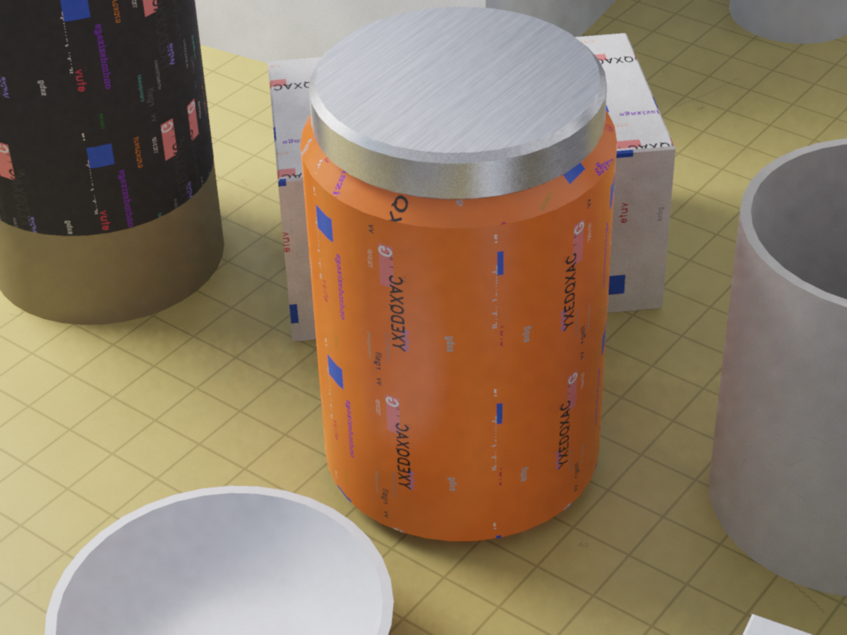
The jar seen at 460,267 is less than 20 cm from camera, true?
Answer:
No
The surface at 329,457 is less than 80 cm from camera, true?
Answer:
Yes
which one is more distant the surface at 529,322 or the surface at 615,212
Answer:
surface at 615,212
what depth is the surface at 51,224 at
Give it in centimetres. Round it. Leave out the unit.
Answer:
59
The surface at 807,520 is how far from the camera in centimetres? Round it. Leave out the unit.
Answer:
49
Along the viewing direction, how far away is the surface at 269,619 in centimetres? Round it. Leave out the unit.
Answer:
50
